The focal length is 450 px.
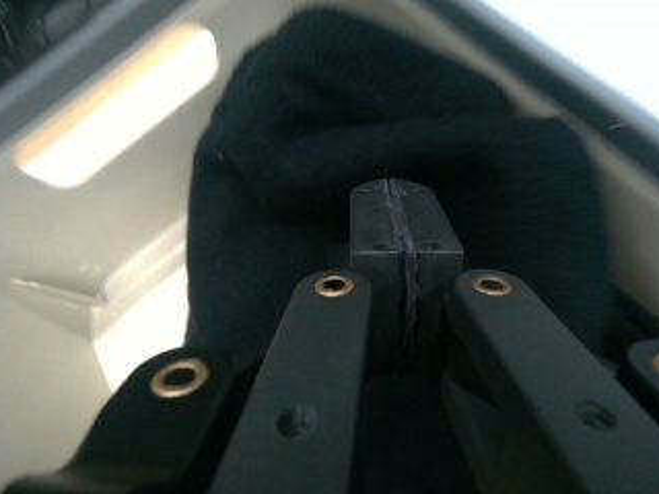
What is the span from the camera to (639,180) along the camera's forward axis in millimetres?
91

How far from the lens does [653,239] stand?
9.6 centimetres

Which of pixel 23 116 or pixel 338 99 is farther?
pixel 23 116

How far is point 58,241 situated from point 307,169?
13.3cm

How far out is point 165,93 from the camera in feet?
0.57

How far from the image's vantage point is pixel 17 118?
0.505ft

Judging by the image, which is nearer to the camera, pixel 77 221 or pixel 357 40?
pixel 357 40

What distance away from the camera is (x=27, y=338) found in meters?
0.18

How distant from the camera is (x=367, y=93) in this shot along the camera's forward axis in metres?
0.12

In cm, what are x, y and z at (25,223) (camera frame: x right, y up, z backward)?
(-11.4, 0.9, -17.7)

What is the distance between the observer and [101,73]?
15.5 centimetres

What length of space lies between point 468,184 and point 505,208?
10 millimetres

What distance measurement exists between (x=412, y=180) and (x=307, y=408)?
67 mm

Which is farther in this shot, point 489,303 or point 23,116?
point 23,116

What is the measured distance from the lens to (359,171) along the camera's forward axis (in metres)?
0.11

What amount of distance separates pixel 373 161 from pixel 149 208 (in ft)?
0.44

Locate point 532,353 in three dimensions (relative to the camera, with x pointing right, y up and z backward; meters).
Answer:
(0.028, -0.014, -0.059)
